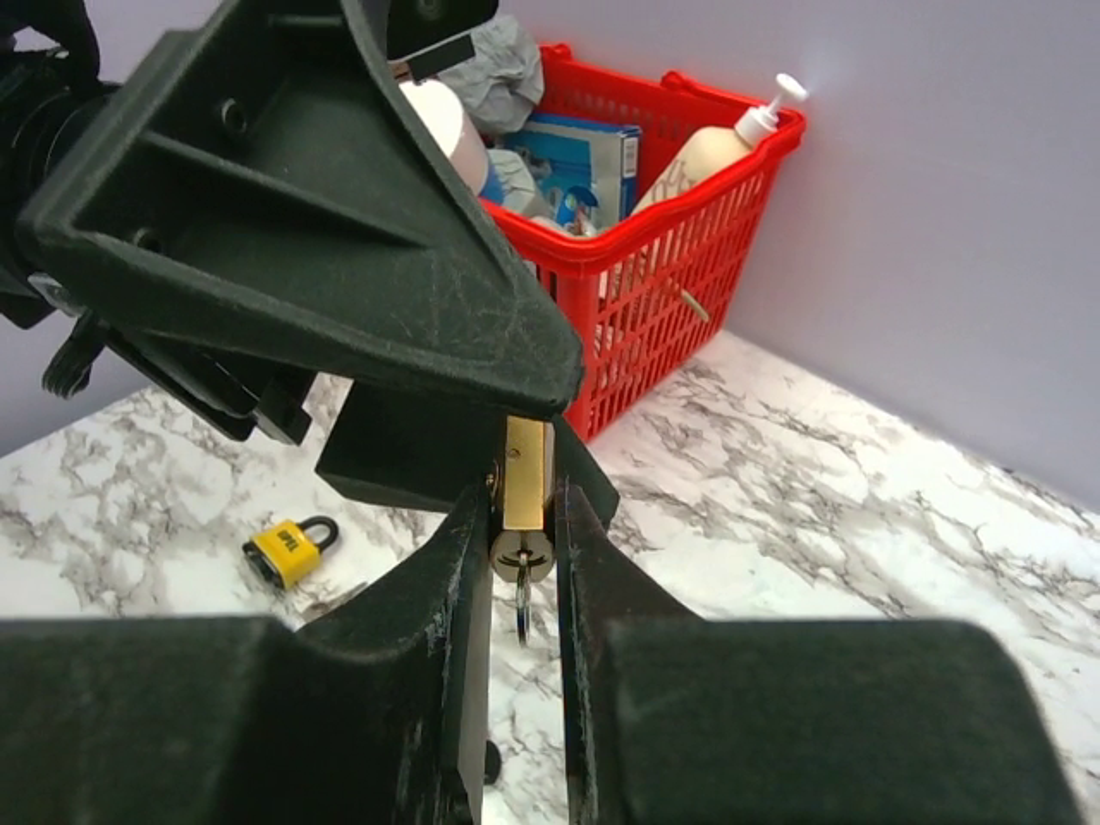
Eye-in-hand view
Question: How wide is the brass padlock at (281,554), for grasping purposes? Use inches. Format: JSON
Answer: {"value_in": 1.8}

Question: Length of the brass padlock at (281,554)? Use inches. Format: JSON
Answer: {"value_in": 2.7}

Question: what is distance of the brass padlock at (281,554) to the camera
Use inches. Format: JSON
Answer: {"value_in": 20.2}

